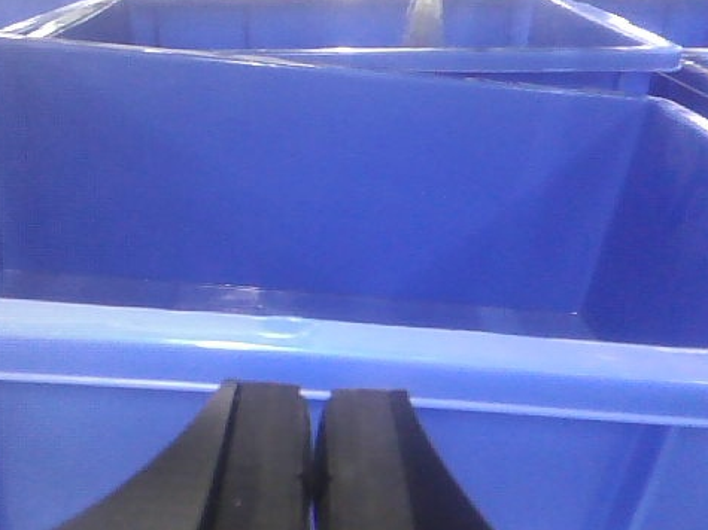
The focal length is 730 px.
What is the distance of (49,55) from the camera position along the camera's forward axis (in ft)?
1.529

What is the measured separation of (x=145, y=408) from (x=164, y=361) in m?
0.012

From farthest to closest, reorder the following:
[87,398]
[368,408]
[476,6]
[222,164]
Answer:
[476,6], [222,164], [87,398], [368,408]

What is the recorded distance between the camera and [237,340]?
184 millimetres

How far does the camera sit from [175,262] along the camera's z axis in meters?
0.524

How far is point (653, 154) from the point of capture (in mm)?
498

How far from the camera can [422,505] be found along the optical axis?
0.086m

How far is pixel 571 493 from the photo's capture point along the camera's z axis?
213 millimetres

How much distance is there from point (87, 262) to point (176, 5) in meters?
0.373

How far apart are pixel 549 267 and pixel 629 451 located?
36.2 cm

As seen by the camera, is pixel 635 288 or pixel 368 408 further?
pixel 635 288

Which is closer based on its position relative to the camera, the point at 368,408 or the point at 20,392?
the point at 368,408

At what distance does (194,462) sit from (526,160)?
461 millimetres

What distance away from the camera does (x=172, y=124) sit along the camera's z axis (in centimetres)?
49.0

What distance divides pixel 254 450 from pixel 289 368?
88 mm

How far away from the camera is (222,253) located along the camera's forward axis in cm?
52.2

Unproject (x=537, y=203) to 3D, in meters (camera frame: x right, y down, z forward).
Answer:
(0.126, -0.043, 0.522)

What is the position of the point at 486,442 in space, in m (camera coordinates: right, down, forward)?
(0.035, 0.047, 0.199)

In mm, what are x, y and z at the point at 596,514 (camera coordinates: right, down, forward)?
(68, 71, 216)

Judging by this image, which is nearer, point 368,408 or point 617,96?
point 368,408

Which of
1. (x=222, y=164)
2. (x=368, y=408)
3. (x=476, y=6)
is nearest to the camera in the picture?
(x=368, y=408)

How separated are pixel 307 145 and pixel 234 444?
415mm

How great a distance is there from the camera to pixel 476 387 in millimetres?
188
